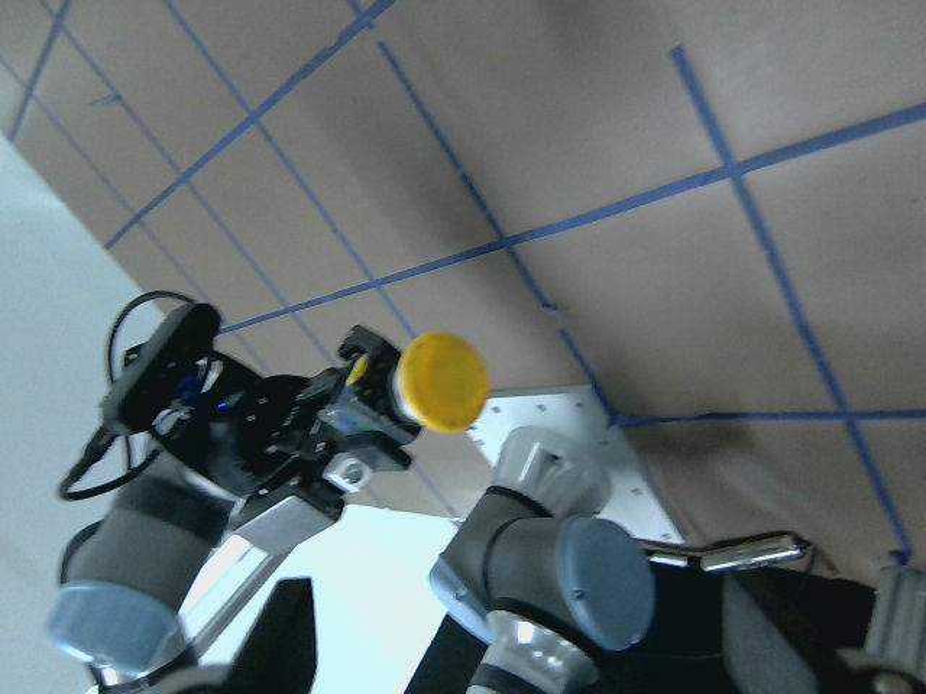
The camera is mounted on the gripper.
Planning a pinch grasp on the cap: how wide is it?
I'd say 1.9 inches.
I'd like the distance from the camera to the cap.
About 13.5 inches from the camera.
